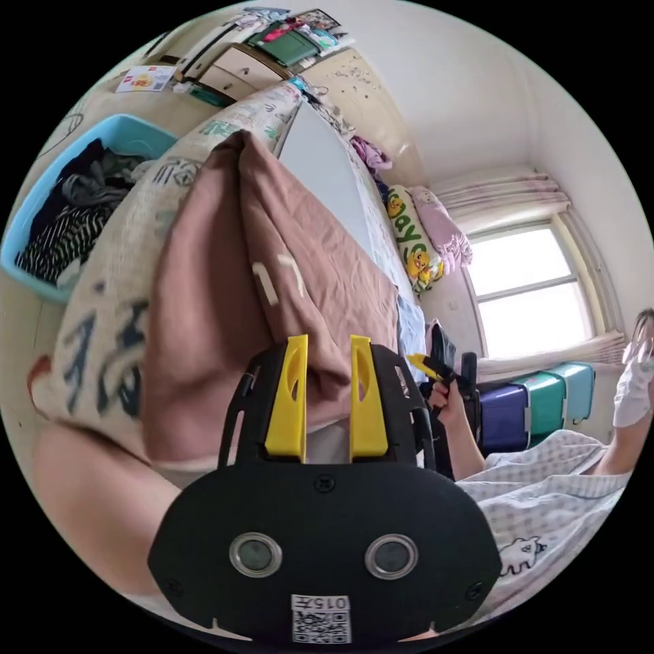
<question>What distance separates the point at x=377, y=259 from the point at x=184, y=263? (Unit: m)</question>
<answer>approx. 0.662 m</answer>
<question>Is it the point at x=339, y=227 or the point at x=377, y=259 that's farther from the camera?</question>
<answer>the point at x=377, y=259</answer>
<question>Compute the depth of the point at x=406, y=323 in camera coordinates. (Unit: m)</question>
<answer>approx. 0.633 m</answer>
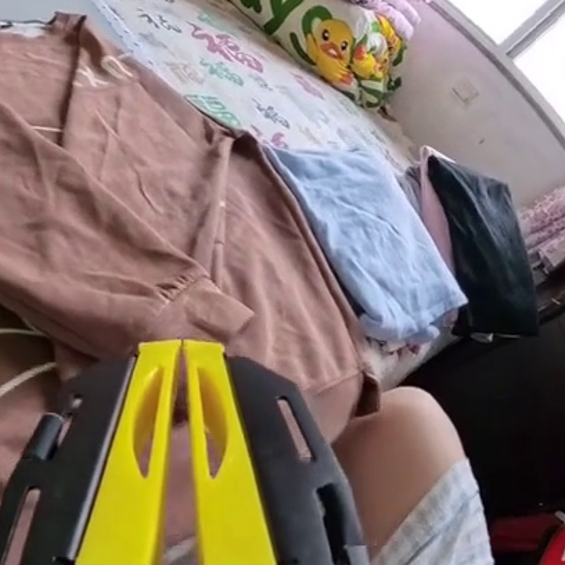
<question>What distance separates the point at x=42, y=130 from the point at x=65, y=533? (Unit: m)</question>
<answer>approx. 0.406 m</answer>
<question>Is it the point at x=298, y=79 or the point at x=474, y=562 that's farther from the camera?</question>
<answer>the point at x=298, y=79</answer>
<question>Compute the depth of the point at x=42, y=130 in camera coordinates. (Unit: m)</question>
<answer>approx. 0.336 m</answer>
